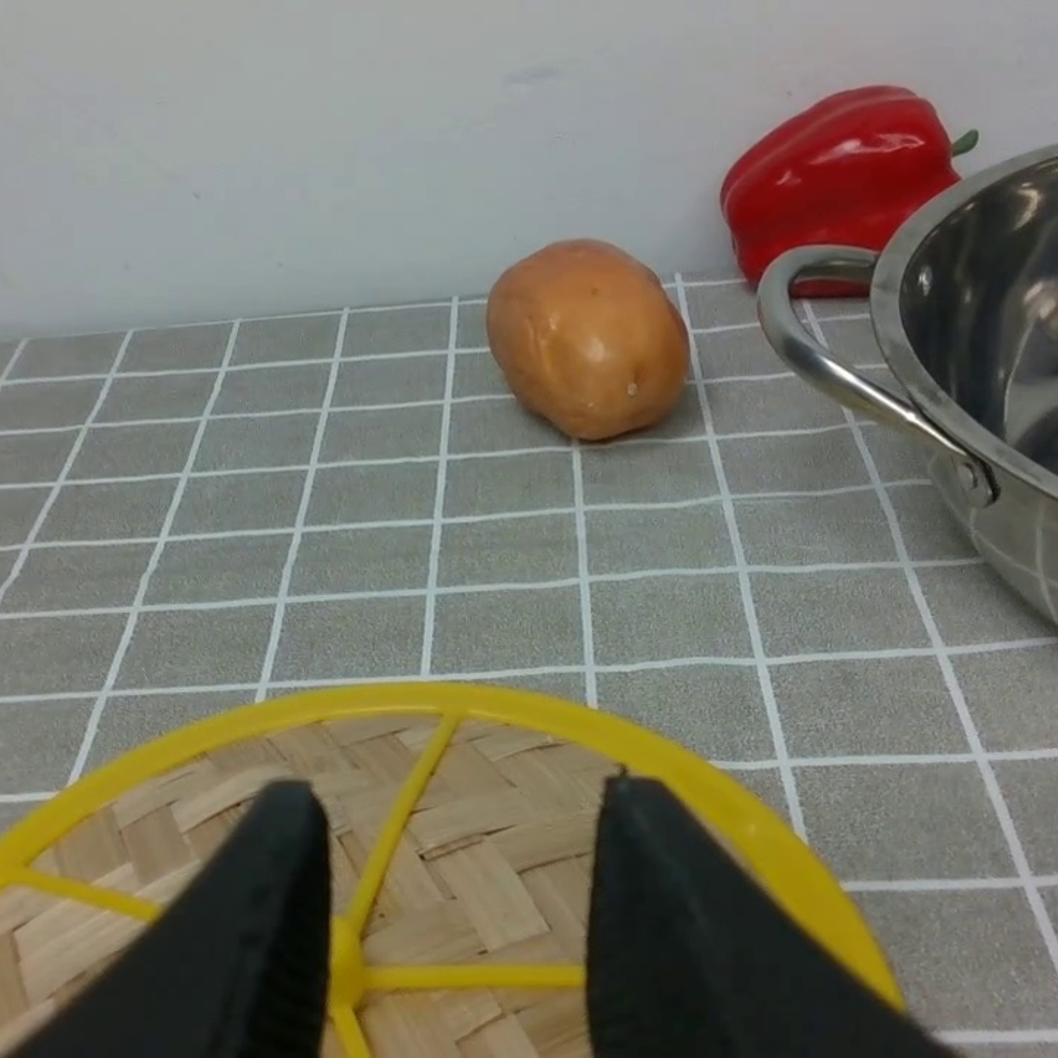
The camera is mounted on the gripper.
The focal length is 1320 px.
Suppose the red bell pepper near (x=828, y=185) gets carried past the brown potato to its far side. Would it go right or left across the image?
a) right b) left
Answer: b) left
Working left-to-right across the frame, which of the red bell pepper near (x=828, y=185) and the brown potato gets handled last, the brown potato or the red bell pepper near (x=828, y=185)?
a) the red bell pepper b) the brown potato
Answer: a) the red bell pepper
